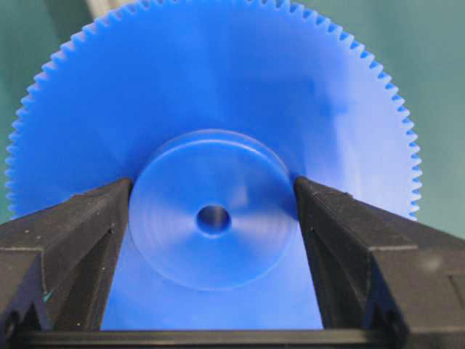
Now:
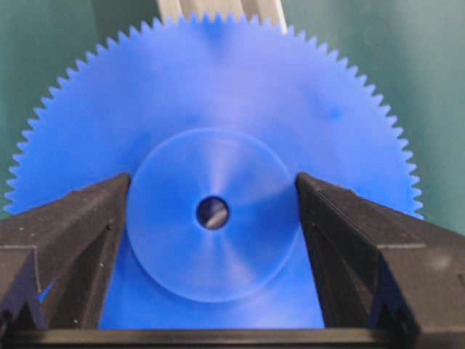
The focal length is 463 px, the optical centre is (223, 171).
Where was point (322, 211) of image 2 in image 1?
on the gripper
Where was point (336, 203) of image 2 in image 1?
on the gripper
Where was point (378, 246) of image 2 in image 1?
on the gripper
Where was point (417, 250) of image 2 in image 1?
on the gripper
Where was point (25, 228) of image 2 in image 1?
on the gripper
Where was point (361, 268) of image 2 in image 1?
on the gripper
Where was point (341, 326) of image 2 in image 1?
on the gripper
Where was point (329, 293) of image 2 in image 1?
on the gripper
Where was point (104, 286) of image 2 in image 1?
on the gripper
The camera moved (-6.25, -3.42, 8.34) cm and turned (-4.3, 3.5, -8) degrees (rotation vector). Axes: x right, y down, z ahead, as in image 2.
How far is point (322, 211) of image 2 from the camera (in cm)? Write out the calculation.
Match in image 1: it moves with the camera, so can't triangulate
Depth ~ 12.7 cm
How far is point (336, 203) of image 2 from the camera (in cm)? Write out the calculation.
Match in image 1: it moves with the camera, so can't triangulate
Depth ~ 12.3 cm
